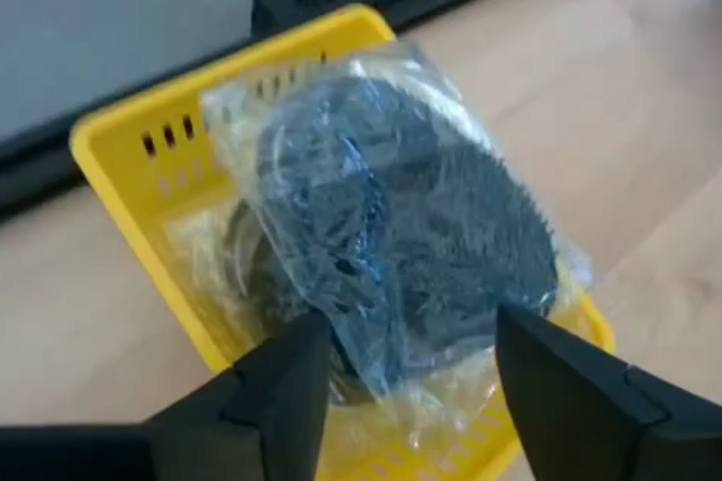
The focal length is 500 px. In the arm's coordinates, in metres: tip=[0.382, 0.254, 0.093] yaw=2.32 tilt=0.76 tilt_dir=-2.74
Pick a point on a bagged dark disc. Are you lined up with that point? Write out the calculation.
Bagged dark disc: pixel (397, 237)
Where the gripper would land, going straight down: (354, 347)
Error right in the image ≈ 0.012 m
Error up in the image ≈ 0.034 m
Image right, in the arm's axes = (cos(yaw), sin(yaw)) = (cos(2.32), sin(2.32)) = (-0.681, 0.732)
Image up, in the arm's axes = (-sin(yaw), cos(yaw)) = (-0.732, -0.681)
Move = error right · image right + error up · image up = 0.012 · (-0.681, 0.732) + 0.034 · (-0.732, -0.681) = (-0.033, -0.014) m
Target = tip + move = (0.382, 0.254) + (-0.033, -0.014) = (0.349, 0.240) m
Length of the move = √((-0.033)² + (-0.014)²) = 0.036 m
Lined up (within 0.02 m)? 0.036 ≥ 0.02, so no
